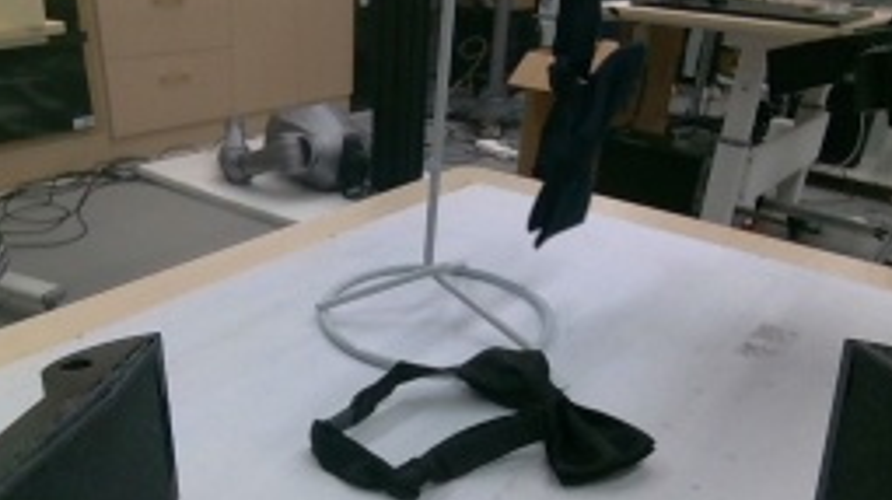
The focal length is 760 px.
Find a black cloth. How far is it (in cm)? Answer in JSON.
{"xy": [596, 445], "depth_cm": 32.7}
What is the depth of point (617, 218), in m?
0.677
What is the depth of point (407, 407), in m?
0.367
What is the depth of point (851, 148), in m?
3.002
